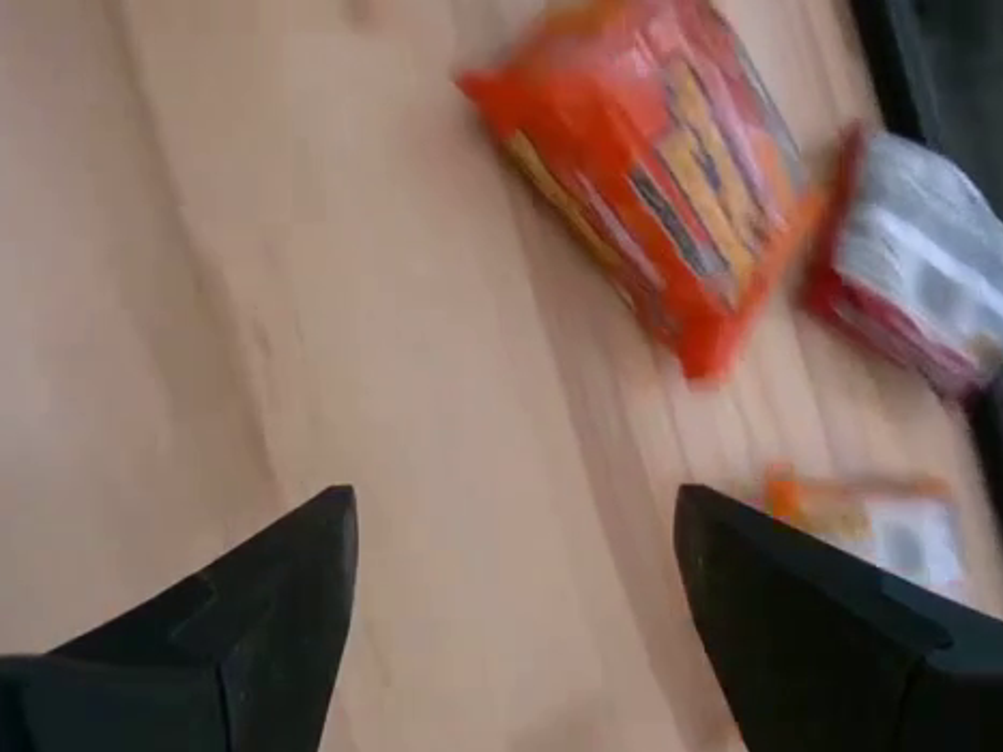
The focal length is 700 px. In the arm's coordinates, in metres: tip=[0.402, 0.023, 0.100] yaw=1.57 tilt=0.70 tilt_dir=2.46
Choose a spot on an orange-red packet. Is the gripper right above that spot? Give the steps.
Orange-red packet: at (658, 162)
Where the gripper would land: (319, 509)
Gap right in the image: about 0.100 m
Gap up in the image: about 0.116 m
Image right, in the arm's axes = (cos(yaw), sin(yaw)) = (cos(1.57), sin(1.57)) = (0.001, 1.000)
Image up, in the arm's axes = (-sin(yaw), cos(yaw)) = (-1.000, 0.001)
Move = gap right * image right + gap up * image up = 0.100 * (0.001, 1.000) + 0.116 * (-1.000, 0.001) = (-0.116, 0.100) m
Goal = tip + move = (0.402, 0.023) + (-0.116, 0.100) = (0.286, 0.123) m
Distance to move = sqrt((-0.116)^2 + 0.100^2) = 0.153 m
Lined up (within 0.02 m)? 0.153 >= 0.02, so no
